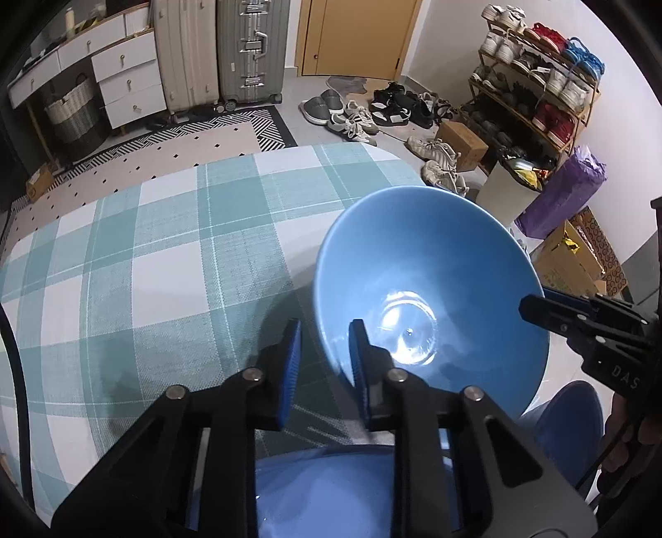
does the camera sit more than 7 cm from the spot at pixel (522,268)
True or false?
true

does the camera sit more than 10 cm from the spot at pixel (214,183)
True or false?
true

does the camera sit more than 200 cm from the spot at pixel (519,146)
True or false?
false

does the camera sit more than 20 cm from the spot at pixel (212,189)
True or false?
true

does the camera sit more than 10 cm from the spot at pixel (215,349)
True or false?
true

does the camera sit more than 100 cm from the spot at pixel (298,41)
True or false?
true

